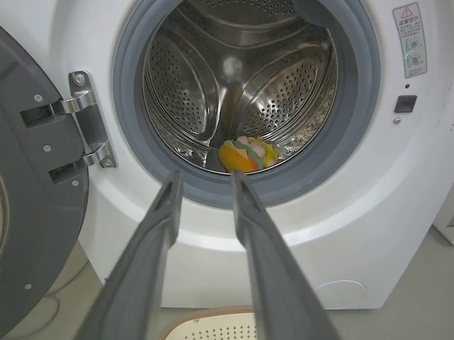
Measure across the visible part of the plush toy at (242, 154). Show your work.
Physical span ≈ 16.3 cm
Edges: (218, 154), (279, 154)
Apparent span = 279 - 218 = 61 px
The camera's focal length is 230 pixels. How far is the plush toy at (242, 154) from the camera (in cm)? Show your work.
Depth = focal length × physical span / apparent span = 230 × 16.3 / 61 = 61.5 cm
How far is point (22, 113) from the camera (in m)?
0.246
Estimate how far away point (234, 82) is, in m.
0.669
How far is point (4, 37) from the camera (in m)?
0.219
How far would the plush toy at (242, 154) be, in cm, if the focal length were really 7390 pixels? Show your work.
Depth = focal length × physical span / apparent span = 7390 × 16.3 / 61 = 1974.7 cm
